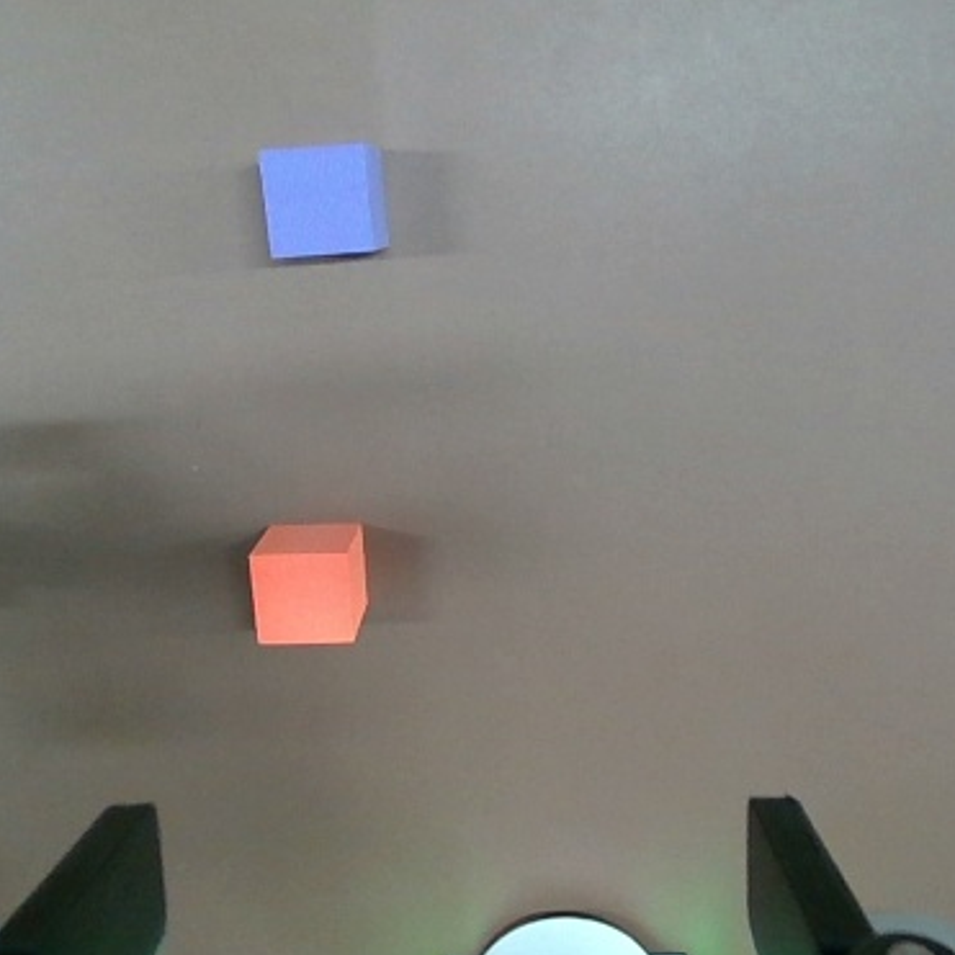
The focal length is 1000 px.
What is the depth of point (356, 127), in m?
0.60
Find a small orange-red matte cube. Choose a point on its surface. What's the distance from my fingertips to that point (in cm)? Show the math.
Where the fingertips would meet: at (455, 817), depth ≈ 16.4 cm
Small orange-red matte cube: at (305, 565), depth ≈ 61.4 cm
Forward = object depth − fingertip depth = 61.4 − 16.4 = 45.0 cm
Right of the fingertips ≈ -12.2 cm
Down from the fingertips ≈ 0.8 cm
Distance = √(forward² + right² + down²) = √(45.0² + (-12.2)² + 0.8²) = 46.6 cm
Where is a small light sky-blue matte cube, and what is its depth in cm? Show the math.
Location: (323, 191)
Opposite edges: (266, 206), (384, 196)
Span in the image = √((384 − 266)² + (206 − 196)²) = 118 px
Physical span ≈ 6.7 cm
Depth = focal length × physical span / span in the image = 1000 × 6.7 / 118 = 56.8 cm
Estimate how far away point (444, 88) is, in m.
0.59
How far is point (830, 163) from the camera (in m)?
0.60
